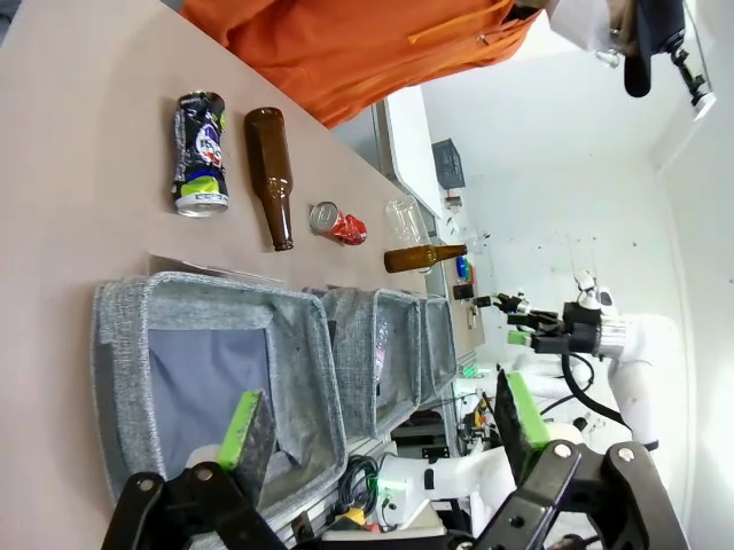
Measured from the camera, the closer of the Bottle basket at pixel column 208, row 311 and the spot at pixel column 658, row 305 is the Bottle basket at pixel column 208, row 311.
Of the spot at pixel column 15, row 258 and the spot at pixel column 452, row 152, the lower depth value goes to the spot at pixel column 15, row 258.
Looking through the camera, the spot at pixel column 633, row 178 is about 318.1 cm away.
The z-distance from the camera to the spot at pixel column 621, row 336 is 64.6 cm.
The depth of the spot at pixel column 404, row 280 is 110.5 cm.
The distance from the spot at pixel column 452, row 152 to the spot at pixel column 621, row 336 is 174.7 cm.
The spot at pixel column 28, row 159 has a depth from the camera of 24.0 cm.
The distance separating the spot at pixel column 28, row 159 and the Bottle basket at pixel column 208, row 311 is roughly 23.8 cm.
